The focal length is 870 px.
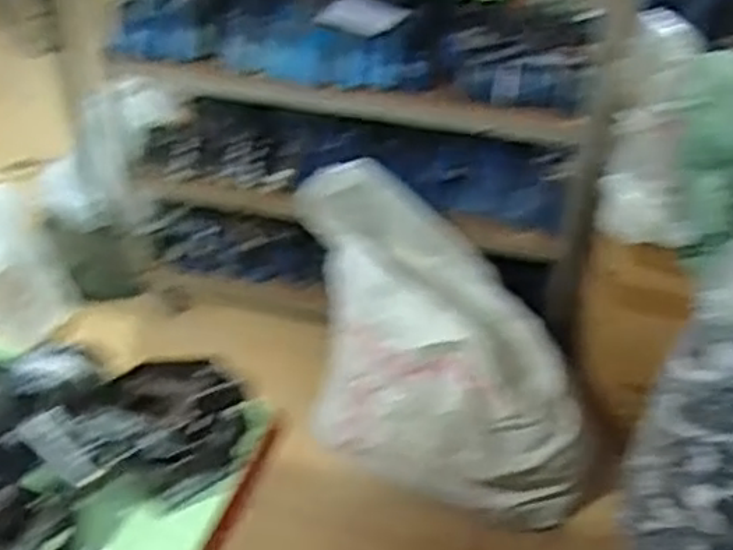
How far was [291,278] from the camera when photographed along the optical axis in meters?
2.335

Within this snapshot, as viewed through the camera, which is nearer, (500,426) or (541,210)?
(500,426)

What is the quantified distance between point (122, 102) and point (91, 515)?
52.87 inches

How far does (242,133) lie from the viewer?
2214 mm

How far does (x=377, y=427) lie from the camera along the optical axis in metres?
1.738

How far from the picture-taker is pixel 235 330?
2.356m

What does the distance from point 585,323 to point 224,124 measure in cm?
108.1

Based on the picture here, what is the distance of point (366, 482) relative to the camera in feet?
5.931

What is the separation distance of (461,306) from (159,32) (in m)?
0.844

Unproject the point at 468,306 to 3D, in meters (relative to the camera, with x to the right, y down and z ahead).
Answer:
(0.214, 0.067, 1.785)

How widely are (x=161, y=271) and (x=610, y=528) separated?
1.317 m

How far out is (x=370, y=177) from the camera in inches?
68.97

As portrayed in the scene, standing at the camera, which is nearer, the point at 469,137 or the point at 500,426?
the point at 500,426

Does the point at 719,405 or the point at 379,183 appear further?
the point at 379,183

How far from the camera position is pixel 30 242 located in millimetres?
2458

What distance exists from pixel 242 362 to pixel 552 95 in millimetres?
1123

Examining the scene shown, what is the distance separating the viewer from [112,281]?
232.8 cm

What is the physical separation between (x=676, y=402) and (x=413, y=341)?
22.17 inches

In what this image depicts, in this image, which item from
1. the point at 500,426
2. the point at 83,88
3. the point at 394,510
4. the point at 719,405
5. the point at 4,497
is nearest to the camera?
the point at 4,497

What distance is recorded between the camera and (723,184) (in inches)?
58.00

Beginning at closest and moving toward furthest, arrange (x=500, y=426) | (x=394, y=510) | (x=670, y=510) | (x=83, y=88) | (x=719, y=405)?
(x=719, y=405) < (x=670, y=510) < (x=500, y=426) < (x=394, y=510) < (x=83, y=88)

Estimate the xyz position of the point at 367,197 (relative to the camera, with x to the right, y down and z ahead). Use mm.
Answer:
(6, -153, 1749)

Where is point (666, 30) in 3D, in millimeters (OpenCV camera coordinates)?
(640, -519, 1831)
